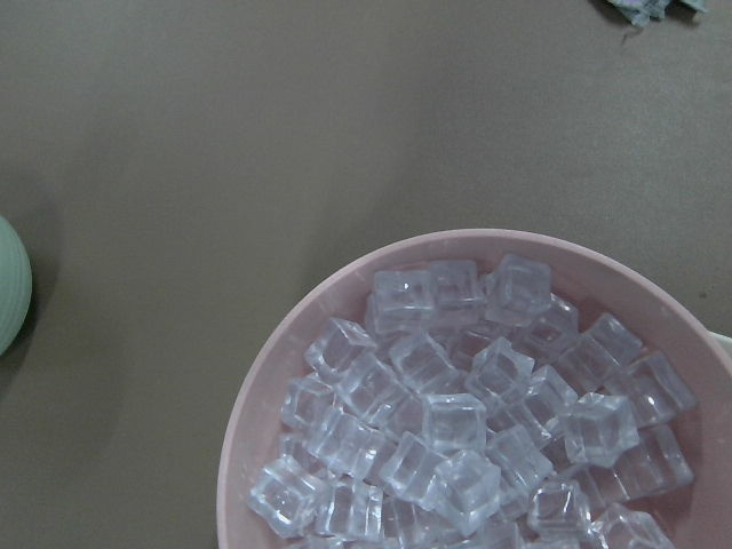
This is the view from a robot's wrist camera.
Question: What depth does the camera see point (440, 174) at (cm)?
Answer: 32.5 centimetres.

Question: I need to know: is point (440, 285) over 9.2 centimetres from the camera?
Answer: Yep.

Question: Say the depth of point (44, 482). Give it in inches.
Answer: 13.1 inches.

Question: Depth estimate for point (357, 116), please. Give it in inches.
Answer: 13.5 inches.

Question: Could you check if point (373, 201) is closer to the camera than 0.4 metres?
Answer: Yep.

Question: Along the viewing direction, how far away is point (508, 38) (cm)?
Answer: 33.4 centimetres.

